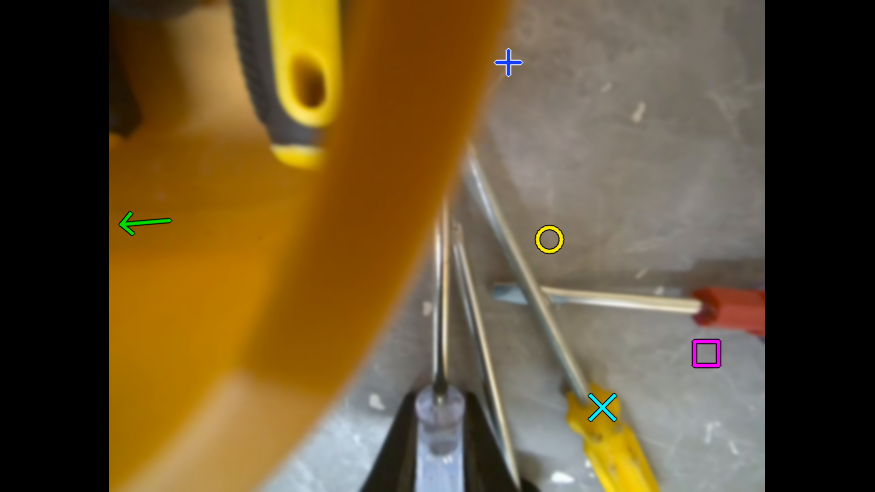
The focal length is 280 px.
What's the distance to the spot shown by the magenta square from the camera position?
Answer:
Approximately 3.8 in
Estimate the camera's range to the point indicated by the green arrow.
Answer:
Approximately 2.6 in
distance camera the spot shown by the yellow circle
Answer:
Approximately 3.1 in
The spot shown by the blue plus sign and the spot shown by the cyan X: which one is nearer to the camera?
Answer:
The spot shown by the blue plus sign
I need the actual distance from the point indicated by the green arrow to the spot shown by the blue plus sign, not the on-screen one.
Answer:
Approximately 4.0 in
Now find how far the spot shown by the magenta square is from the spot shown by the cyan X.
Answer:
Approximately 1.7 in
